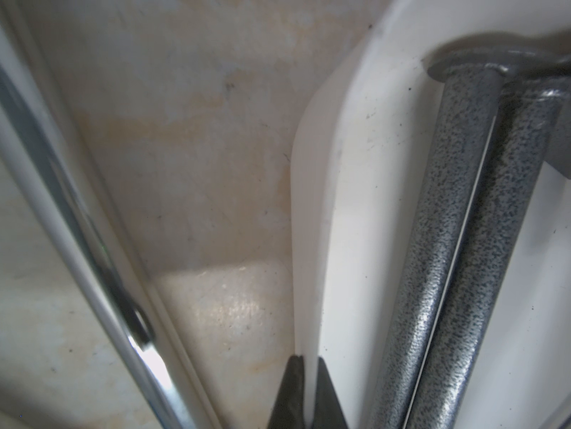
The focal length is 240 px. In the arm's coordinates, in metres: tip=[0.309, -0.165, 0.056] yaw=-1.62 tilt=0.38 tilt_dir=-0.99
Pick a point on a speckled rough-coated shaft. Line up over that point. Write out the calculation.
Speckled rough-coated shaft: pixel (530, 109)
Spot straight below the gripper: (271, 297)
Error right in the picture ≈ 0.089 m
Error up in the picture ≈ 0.088 m
Picture right, in the arm's axes = (cos(yaw), sin(yaw)) = (cos(-1.62), sin(-1.62)) = (-0.049, -0.999)
Picture up, in the arm's axes = (-sin(yaw), cos(yaw)) = (0.999, -0.049)
Move = error right × picture right + error up × picture up = 0.089 × (-0.049, -0.999) + 0.088 × (0.999, -0.049) = (0.084, -0.093) m
New position = tip + move = (0.309, -0.165) + (0.084, -0.093) = (0.393, -0.258) m
Distance to move = √(0.084² + (-0.093)²) = 0.125 m
Already lined up (within 0.02 m)? 0.125 ≥ 0.02, so no
